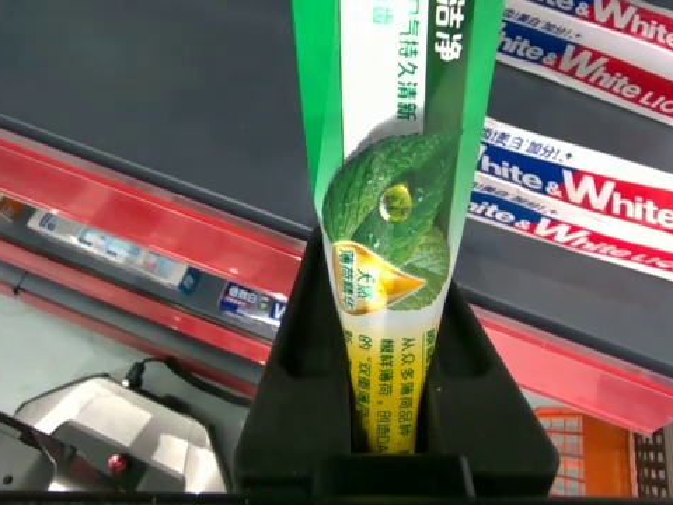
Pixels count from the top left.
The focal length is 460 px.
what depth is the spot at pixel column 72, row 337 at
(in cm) 104.1 centimeters
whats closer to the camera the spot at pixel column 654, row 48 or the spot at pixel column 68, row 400 the spot at pixel column 654, row 48
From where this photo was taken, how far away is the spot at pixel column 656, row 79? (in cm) 25.4 centimeters
